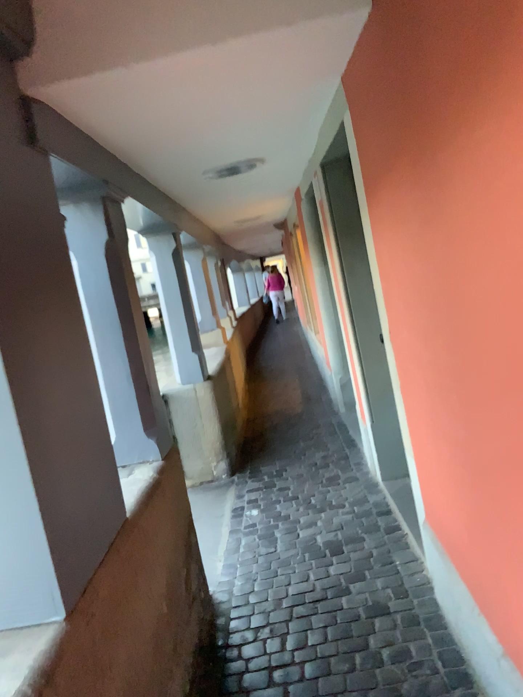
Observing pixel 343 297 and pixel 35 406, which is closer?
pixel 35 406

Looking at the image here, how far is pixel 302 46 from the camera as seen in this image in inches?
66.9

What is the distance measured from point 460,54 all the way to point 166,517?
6.23 ft

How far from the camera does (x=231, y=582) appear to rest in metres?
2.79

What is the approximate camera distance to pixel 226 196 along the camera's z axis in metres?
4.36

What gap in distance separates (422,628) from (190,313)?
9.02 ft

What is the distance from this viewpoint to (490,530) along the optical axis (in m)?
1.41

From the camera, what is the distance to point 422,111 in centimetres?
129

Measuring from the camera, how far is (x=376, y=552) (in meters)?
2.78

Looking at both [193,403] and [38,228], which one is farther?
[193,403]

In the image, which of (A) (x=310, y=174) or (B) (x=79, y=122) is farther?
(A) (x=310, y=174)

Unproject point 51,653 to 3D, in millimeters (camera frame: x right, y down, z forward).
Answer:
(-436, 654, 1219)

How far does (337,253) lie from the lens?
3.56 m

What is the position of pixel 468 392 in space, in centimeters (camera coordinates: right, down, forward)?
(49, 12, 136)

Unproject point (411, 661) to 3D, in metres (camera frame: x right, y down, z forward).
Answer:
(0.52, 1.10, 2.00)

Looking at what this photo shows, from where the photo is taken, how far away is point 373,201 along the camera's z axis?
1.95 metres

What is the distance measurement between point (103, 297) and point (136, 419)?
1.73ft

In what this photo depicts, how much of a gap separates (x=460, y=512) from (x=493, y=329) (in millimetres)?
759

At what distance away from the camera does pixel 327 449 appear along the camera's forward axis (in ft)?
14.3

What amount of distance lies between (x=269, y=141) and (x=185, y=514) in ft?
5.96

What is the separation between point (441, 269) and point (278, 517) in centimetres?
243

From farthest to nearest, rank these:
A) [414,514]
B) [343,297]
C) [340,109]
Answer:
[343,297] → [414,514] → [340,109]

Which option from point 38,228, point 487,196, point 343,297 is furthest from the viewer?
point 343,297
